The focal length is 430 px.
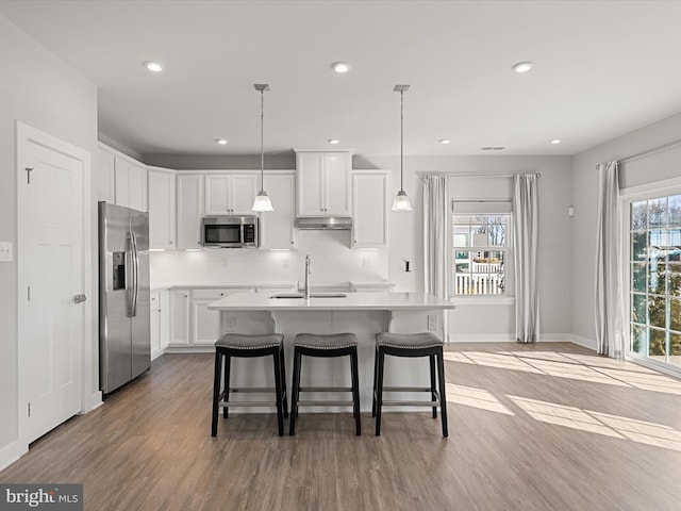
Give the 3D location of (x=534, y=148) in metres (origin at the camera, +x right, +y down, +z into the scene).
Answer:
(2.65, -1.46, 5.92)

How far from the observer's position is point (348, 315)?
3.53 metres

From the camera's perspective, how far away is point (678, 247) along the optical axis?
4621mm

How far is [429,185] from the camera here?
246 inches

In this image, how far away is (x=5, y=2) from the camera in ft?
8.00

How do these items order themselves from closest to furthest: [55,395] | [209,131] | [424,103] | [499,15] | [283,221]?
[499,15]
[55,395]
[424,103]
[209,131]
[283,221]

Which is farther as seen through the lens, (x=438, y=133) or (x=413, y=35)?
(x=438, y=133)

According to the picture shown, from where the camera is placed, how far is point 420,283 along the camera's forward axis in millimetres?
6316

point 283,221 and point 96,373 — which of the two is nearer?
point 96,373

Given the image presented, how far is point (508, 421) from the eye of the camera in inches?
132

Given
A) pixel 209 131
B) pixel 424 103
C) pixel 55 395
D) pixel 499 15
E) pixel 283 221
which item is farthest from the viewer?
pixel 283 221

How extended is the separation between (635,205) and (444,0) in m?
4.14

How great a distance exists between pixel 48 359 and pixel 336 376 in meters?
2.09

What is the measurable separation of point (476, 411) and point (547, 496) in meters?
1.27

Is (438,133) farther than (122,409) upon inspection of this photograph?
Yes

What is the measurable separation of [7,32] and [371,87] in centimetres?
254

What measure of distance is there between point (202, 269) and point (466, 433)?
441cm

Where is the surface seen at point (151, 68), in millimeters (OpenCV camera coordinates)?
(-1434, -1418, 3293)

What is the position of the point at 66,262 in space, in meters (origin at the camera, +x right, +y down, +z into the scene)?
(-2.06, 0.05, 3.26)

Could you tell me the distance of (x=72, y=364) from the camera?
334 cm

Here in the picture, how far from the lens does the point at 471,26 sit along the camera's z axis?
2.71 metres

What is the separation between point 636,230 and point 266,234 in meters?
4.61

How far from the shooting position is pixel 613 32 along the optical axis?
110 inches
